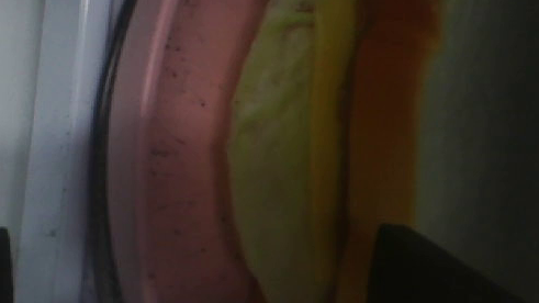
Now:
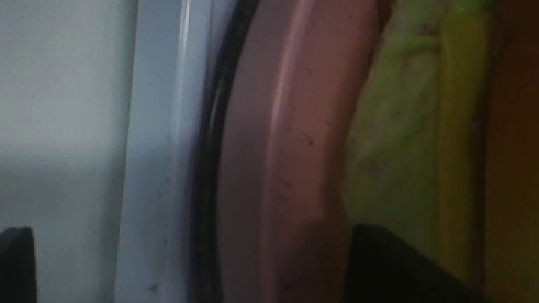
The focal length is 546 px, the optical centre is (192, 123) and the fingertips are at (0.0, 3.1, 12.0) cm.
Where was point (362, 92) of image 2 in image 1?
[246, 61]
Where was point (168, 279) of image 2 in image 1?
[66, 224]
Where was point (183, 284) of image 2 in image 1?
[81, 228]
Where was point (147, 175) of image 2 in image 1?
[49, 142]
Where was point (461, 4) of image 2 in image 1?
out of view
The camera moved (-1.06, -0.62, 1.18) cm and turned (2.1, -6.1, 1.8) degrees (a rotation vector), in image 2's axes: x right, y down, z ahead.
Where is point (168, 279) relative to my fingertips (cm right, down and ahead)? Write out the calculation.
Same point in image 1: (66, 224)
Lens distortion: small
With the camera's turn undone = (66, 224) rotated by (-2.1, 6.1, -1.8) degrees = (129, 246)
Shift in x = 129 - 168 = -39 px
Pixels from centre = 129 - 192 = -63 px
Depth = (focal length · move right - pixels from centre · move ahead) / shift = (546 · (-1.06) - (-63) · 1.18) / (-39) = (-578.76 - (-74.34)) / (-39) = -504.42 / (-39) = 12.9 cm
Right of the camera = (x - centre x) · depth / focal length = (168 - 192) · 12.9 / 546 = -0.6 cm
Down from the camera = (y - centre y) · depth / focal length = (279 - 123) · 12.9 / 546 = 3.7 cm
Offset = (right, down, depth) - fingertips = (-0.6, 3.7, 12.9) - (0.0, 3.1, 12.0) = (-0.6, 0.6, 0.9) cm
Would closing now pinch that exact spot? maybe
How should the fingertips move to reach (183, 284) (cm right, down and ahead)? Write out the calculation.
Same point in image 1: (81, 228)
Lens distortion: small
With the camera's turn undone = (81, 228) rotated by (-2.1, 6.1, -1.8) degrees = (143, 250)
Shift in x = 143 - 183 = -40 px
Pixels from centre = 143 - 192 = -49 px
Depth = (focal length · move right - pixels from centre · move ahead) / shift = (546 · (-1.06) - (-49) · 1.18) / (-40) = (-578.76 - (-57.82)) / (-40) = -520.94 / (-40) = 13.0 cm
Right of the camera = (x - centre x) · depth / focal length = (183 - 192) · 13.0 / 546 = -0.2 cm
Down from the camera = (y - centre y) · depth / focal length = (284 - 123) · 13.0 / 546 = 3.8 cm
Offset = (right, down, depth) - fingertips = (-0.2, 3.8, 13.0) - (0.0, 3.1, 12.0) = (-0.2, 0.7, 1.0) cm
Would closing now pinch that exact spot? maybe
